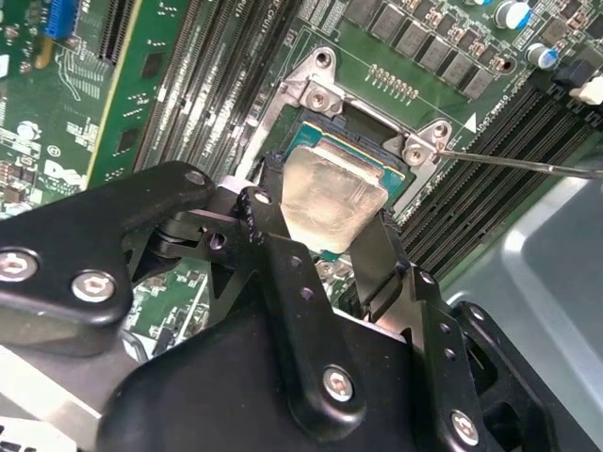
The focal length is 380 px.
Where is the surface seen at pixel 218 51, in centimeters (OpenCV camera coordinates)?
(-3.0, -6.3, 13.5)

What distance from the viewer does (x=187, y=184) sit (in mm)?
100

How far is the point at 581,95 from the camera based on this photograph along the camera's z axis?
13.0 cm

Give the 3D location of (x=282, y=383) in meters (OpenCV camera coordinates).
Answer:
(-0.003, 0.028, 0.064)

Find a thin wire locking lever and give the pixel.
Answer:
(528, 165)

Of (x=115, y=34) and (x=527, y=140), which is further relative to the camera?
(x=527, y=140)

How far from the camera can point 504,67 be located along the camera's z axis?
13.8 centimetres

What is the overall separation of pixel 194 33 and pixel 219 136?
3.9 cm

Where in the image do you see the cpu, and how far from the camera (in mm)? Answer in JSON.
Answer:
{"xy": [336, 193], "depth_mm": 145}

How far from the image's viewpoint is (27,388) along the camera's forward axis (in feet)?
0.18

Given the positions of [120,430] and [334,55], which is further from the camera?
[334,55]

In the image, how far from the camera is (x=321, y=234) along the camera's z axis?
15.7 centimetres

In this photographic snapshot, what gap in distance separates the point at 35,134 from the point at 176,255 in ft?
0.34

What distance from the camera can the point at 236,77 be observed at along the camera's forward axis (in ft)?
0.46

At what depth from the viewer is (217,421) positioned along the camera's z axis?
0.05m

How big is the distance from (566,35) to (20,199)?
23.4cm

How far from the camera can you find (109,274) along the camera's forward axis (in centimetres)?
6.3

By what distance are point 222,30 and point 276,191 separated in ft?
0.20

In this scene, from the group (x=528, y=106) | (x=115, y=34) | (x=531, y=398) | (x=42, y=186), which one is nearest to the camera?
(x=531, y=398)
